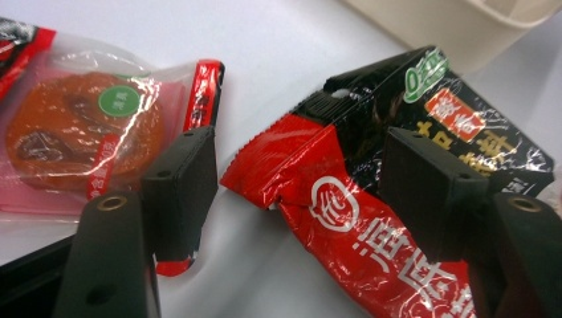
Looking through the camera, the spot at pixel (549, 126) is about 209 mm away.
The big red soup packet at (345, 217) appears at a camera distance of 127 mm.
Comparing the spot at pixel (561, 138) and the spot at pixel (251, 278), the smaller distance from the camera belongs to the spot at pixel (251, 278).
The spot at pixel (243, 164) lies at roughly 125 mm from the camera.
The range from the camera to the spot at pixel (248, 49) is 185 mm.
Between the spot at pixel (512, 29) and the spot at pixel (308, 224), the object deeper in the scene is the spot at pixel (512, 29).
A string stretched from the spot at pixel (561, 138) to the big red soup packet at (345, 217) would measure 195 mm.
